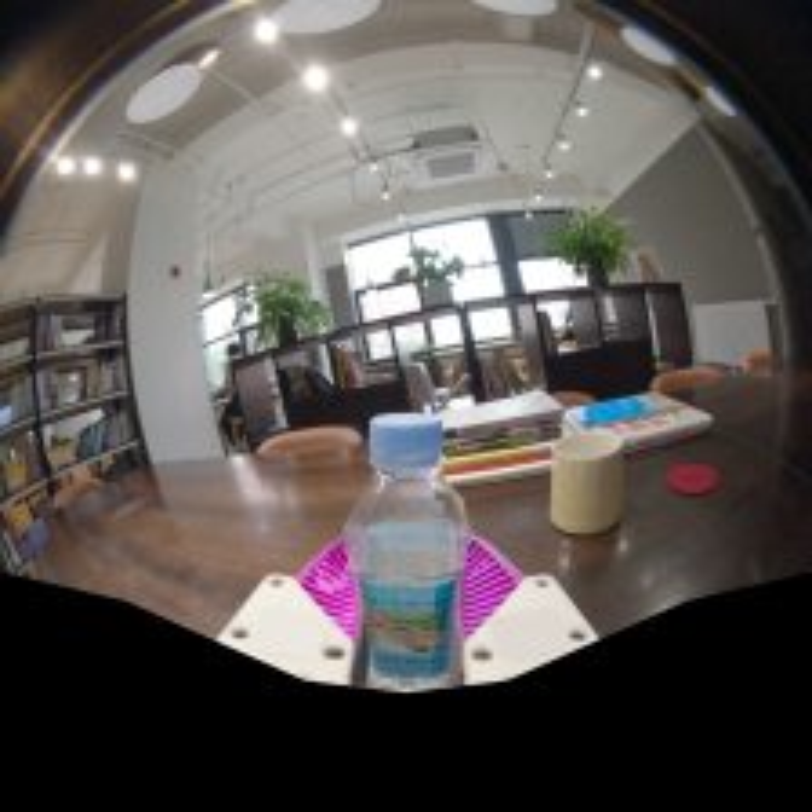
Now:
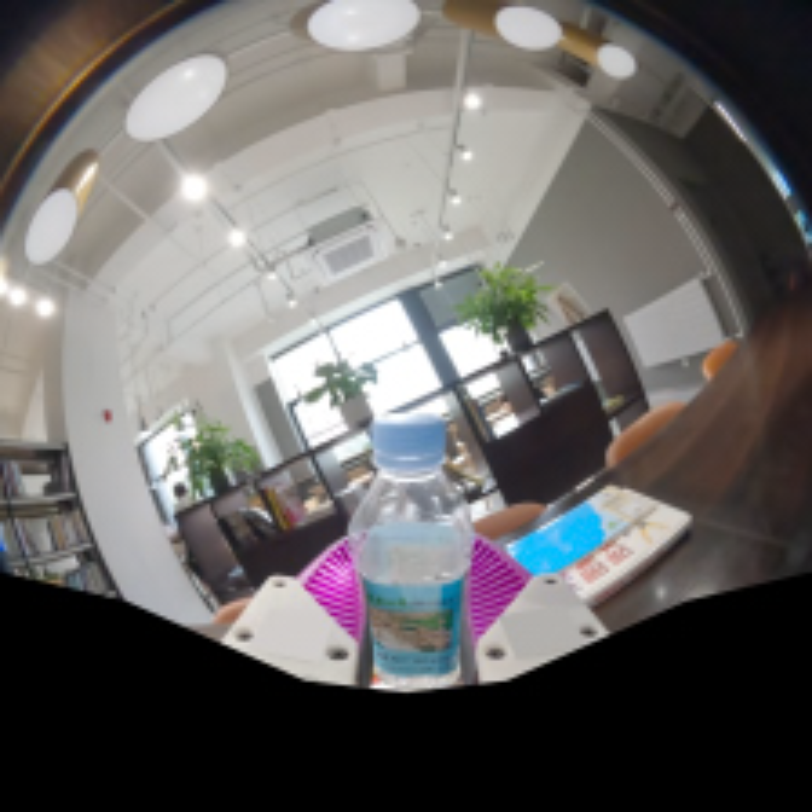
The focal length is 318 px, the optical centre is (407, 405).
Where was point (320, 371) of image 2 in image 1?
[411, 255]
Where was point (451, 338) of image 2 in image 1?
[528, 269]
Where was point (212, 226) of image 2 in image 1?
[318, 115]
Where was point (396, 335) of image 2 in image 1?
[477, 251]
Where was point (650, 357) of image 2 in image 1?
[706, 351]
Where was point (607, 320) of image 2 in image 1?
[677, 293]
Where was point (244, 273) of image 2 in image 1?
[341, 161]
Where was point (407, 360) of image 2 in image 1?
[482, 277]
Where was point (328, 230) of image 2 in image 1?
[434, 139]
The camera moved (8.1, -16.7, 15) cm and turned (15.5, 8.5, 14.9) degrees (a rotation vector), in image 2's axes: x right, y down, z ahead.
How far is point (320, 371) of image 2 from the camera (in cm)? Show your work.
Same point in image 1: (411, 255)
Lens distortion: too large to triangulate
Depth: about 165.9 cm
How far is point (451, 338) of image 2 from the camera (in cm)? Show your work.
Same point in image 1: (528, 269)
Lens distortion: too large to triangulate
Depth: about 605.9 cm
